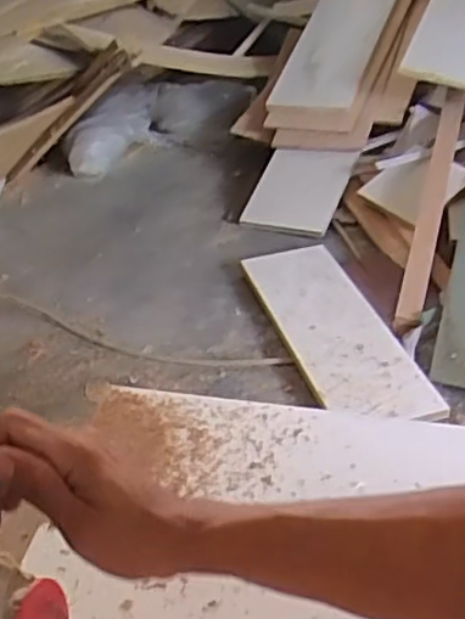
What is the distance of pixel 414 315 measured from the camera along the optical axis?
48.40 inches

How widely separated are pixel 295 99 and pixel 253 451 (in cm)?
113.2

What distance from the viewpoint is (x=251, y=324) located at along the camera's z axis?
4.144ft

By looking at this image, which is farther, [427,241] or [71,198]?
[71,198]

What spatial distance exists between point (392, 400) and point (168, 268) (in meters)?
0.523

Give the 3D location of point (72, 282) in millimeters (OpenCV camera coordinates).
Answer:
(-308, -48, 1395)

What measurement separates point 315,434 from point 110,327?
628mm

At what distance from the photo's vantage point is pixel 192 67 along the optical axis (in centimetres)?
171.3

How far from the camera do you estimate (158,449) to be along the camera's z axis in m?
0.704

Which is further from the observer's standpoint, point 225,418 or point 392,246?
point 392,246

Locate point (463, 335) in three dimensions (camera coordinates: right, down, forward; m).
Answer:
(0.359, 0.044, 1.166)

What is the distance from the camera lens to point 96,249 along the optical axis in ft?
4.812

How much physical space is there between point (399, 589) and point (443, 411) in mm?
685

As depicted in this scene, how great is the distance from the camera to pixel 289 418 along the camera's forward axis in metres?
0.731

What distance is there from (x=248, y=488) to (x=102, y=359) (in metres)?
0.591

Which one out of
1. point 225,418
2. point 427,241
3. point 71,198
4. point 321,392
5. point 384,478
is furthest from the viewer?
point 71,198

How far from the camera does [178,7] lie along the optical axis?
181.5 cm

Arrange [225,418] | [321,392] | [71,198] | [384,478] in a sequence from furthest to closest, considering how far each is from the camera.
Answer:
[71,198], [321,392], [225,418], [384,478]

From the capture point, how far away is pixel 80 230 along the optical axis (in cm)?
151.6

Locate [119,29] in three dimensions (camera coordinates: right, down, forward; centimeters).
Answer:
(-25.3, -61.4, 167.2)

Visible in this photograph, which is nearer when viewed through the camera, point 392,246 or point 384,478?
point 384,478

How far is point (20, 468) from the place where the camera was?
0.380 meters

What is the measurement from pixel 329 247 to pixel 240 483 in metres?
0.831
